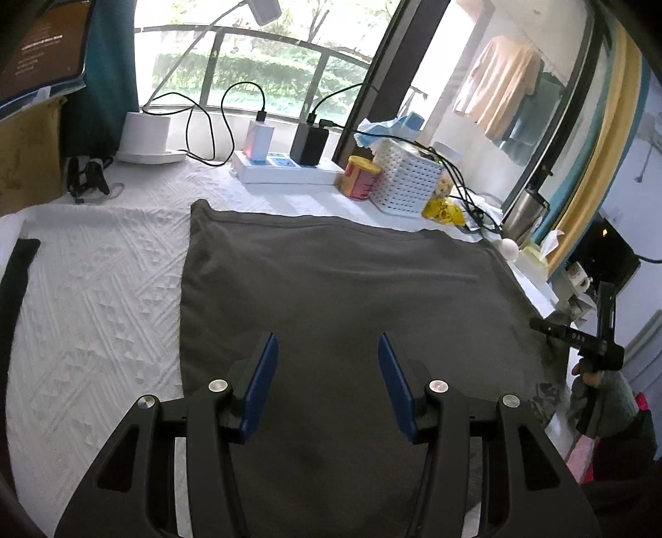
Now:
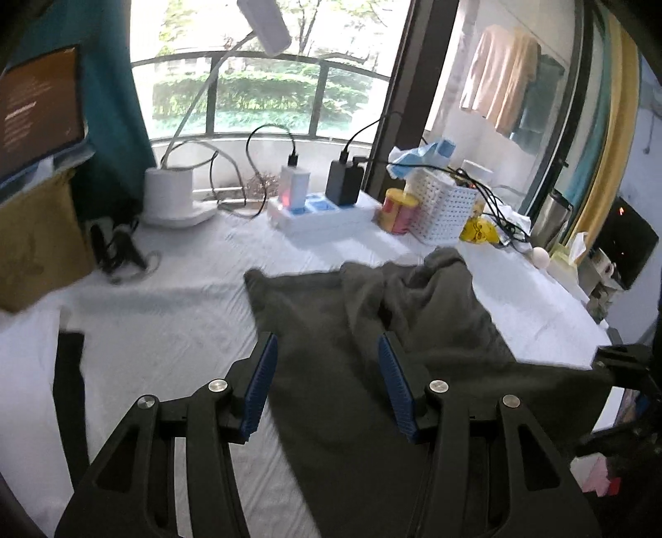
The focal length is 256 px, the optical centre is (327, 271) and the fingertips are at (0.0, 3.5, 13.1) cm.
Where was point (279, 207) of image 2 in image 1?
[240, 157]
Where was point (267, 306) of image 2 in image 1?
[203, 230]
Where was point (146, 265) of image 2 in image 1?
[109, 191]
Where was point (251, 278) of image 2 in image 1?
[196, 207]
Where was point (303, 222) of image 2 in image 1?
[261, 172]
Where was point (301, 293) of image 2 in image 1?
[240, 226]
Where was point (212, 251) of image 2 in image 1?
[170, 187]
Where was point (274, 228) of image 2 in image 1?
[233, 176]
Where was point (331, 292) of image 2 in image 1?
[271, 231]
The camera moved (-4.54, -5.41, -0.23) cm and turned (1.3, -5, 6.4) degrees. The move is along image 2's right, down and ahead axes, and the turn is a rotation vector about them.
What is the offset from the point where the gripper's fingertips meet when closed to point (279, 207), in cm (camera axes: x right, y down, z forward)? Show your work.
In image 1: (240, 157)
Lens distortion: too large to triangulate
Estimated depth ≈ 34.8 cm
Right of the camera ≈ -6.9 cm
Down from the camera ≈ -9.1 cm
Offset = (right, down, depth) - fingertips = (-6.9, -9.1, 34.8) - (0.0, 3.5, 13.1) = (-6.9, -12.6, 21.7) cm
Between the fingers? no
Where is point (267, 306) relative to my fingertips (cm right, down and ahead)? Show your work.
In image 1: (203, 230)
Lens distortion: small
With the camera's turn undone = (203, 230) rotated by (-1.3, 5, -6.4) degrees = (227, 250)
Disparity in y = 250 - 306 = -56 px
Pixels from centre = 250 - 271 = -21 px
Depth = (focal length × move down - pixels from centre × move ahead) / disparity = (256 × (-5.41) - (-21) × (-0.23)) / (-56) = (-1384.96 - 4.83) / (-56) = -1389.79 / (-56) = 24.8 cm
Right of the camera = (x - centre x) × depth / focal length = (267 - 327) × 24.8 / 256 = -5.8 cm
Down from the camera = (y - centre y) × depth / focal length = (306 - 271) × 24.8 / 256 = 3.4 cm
Offset = (right, down, depth) - fingertips = (-5.8, 3.4, 24.8) - (0.0, 3.5, 13.1) = (-5.8, -0.1, 11.7) cm
Between the fingers? no
